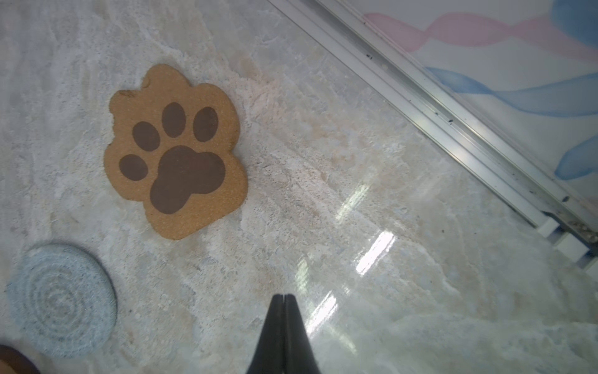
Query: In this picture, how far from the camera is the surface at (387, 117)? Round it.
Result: Looks like 15cm.
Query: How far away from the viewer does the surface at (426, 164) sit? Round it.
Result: I'd say 15cm.
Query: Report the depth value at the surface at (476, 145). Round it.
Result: The depth is 15cm.
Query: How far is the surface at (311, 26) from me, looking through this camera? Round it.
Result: That's 15cm.
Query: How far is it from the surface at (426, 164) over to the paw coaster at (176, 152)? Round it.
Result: 19cm
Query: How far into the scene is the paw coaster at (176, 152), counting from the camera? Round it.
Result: I'd estimate 16cm.
